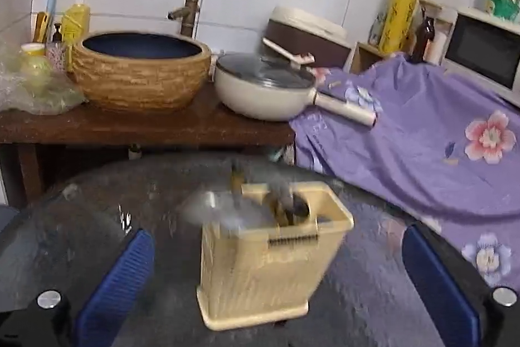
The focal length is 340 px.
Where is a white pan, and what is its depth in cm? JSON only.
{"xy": [259, 87], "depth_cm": 84.2}
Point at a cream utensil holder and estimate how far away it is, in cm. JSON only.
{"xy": [256, 276], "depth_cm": 32.4}
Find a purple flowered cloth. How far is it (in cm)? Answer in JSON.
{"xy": [454, 155], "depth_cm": 92.3}
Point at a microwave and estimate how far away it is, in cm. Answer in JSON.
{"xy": [513, 59], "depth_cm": 88.9}
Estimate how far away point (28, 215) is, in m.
0.411
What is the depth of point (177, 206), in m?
0.541
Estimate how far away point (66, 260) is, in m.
0.369
